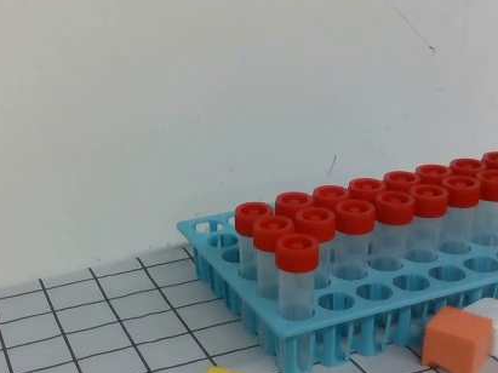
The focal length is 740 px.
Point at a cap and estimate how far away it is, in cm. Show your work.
Pixel: (297, 247)
Endpoints: (275, 253), (318, 253)
Span in the image = 318 - 275 = 43 px
Real span ≈ 2.8 cm
Depth = focal length × real span / span in the image = 740 × 2.8 / 43 = 48.2 cm
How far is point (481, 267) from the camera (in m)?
0.586
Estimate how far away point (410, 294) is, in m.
0.537
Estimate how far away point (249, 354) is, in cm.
56.3
